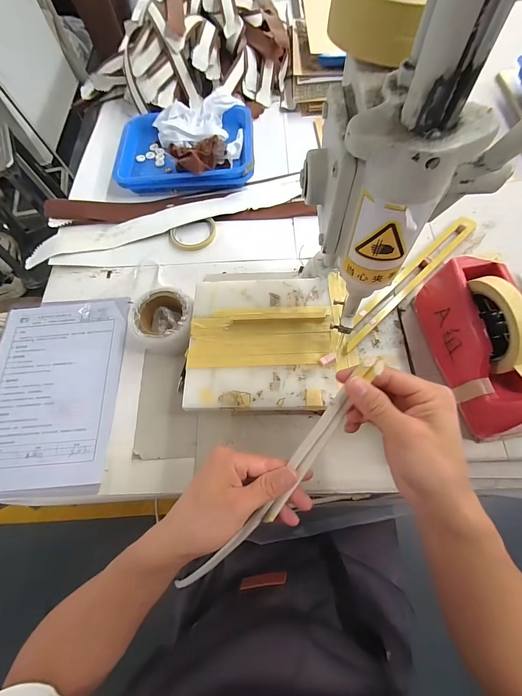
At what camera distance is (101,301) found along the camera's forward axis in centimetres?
53.9

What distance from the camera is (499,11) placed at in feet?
0.429

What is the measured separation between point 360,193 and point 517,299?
0.643 ft

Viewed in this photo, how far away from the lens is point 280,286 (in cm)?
46.8

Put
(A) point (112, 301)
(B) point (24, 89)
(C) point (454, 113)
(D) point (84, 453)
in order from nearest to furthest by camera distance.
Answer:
(C) point (454, 113) → (D) point (84, 453) → (A) point (112, 301) → (B) point (24, 89)

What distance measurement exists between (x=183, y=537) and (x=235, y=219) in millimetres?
533

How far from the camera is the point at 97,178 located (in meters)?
0.655

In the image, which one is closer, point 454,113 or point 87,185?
point 454,113

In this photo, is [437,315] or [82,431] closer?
[437,315]

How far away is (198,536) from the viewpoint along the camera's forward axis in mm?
245

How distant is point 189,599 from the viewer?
0.467m

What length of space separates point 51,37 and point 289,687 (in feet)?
8.290

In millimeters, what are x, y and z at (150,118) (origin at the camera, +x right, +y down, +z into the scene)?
(-250, -519, 692)

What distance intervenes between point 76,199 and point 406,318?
661 millimetres

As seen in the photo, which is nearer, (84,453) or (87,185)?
(84,453)

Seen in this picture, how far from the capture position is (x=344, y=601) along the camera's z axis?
0.411m

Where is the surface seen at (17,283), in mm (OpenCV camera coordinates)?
(-1060, -280, 1331)

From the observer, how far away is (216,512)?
0.249m

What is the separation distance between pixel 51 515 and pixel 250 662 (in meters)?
1.058

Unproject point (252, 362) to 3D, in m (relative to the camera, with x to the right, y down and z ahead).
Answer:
(-0.011, 0.019, 0.423)

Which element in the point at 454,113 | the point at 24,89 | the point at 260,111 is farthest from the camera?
the point at 24,89

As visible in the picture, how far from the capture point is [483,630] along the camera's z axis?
0.269 m

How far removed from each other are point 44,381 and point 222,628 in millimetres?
421
